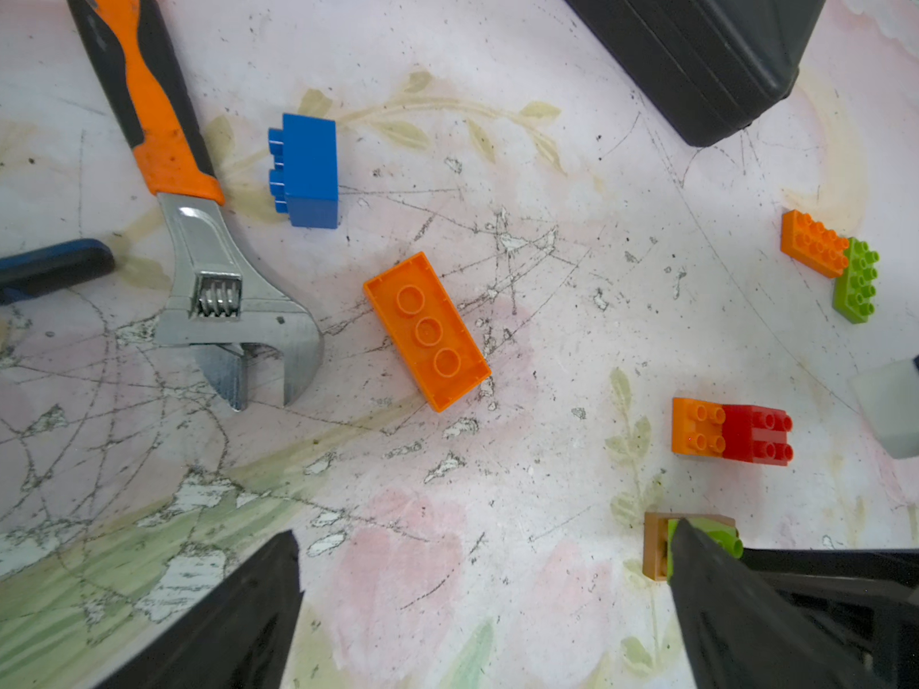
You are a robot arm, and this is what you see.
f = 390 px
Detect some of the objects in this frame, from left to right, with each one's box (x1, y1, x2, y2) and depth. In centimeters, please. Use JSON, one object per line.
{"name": "adjustable wrench", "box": [67, 0, 323, 410], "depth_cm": 15.0}
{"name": "blue toy brick", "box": [269, 114, 338, 229], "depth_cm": 14.8}
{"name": "orange toy brick", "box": [364, 252, 491, 412], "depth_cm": 17.8}
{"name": "black plastic case", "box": [567, 0, 824, 146], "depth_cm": 23.1}
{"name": "orange toy brick", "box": [672, 398, 725, 458], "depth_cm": 23.7}
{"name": "red toy brick", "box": [722, 405, 794, 466], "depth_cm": 22.7}
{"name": "orange toy brick", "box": [781, 210, 849, 278], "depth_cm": 29.9}
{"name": "green toy brick", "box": [833, 238, 879, 324], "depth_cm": 32.2}

